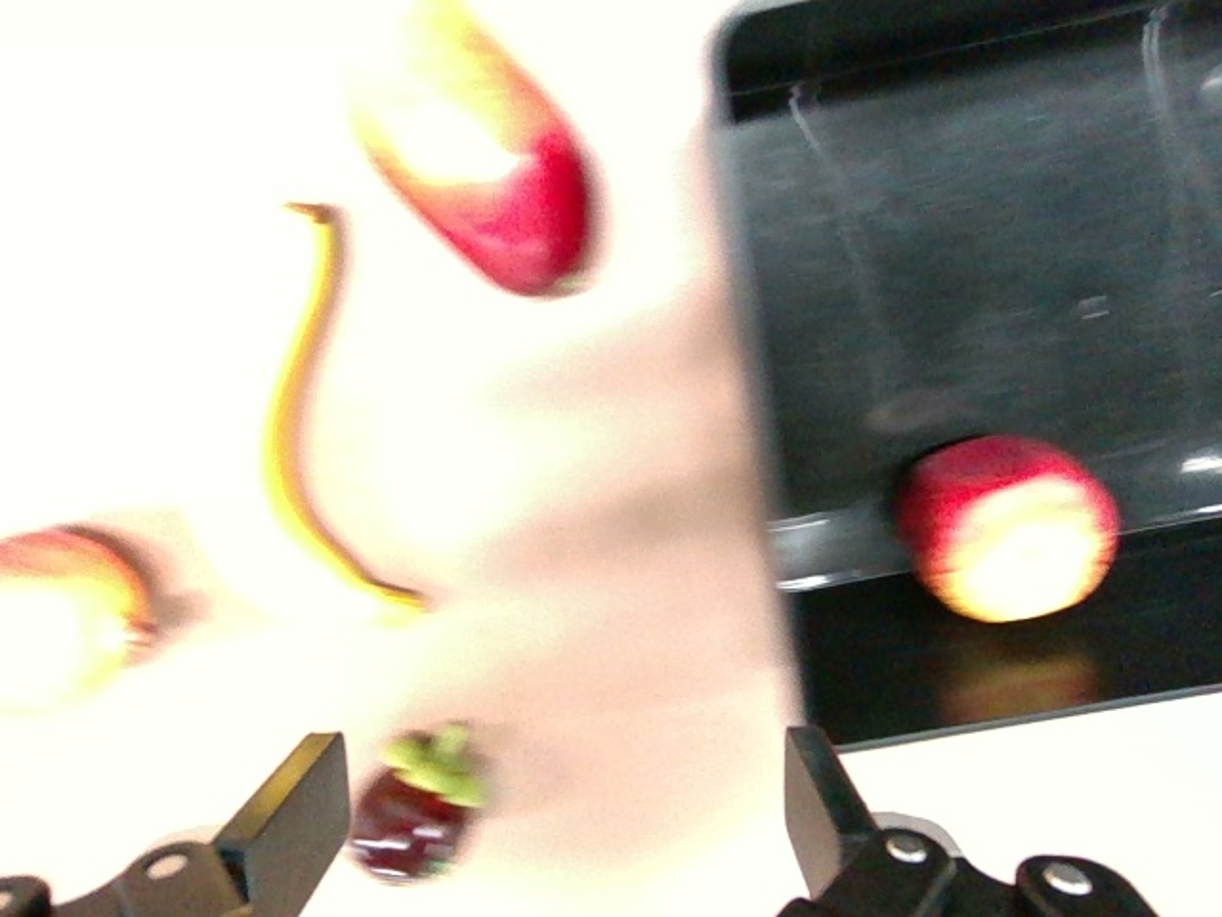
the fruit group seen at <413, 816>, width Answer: It measures about 5.1 cm.
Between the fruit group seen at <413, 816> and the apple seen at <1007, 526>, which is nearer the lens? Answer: the apple
